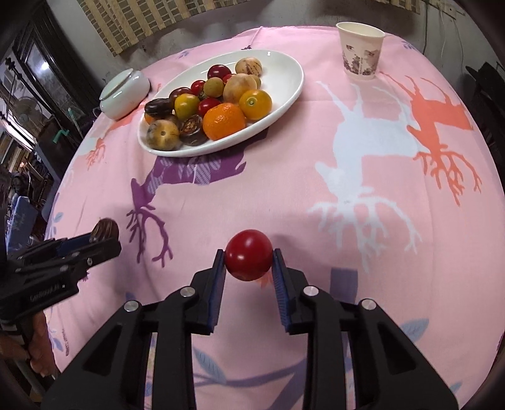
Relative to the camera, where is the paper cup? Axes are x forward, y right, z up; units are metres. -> (0.185, 0.154, 0.205)
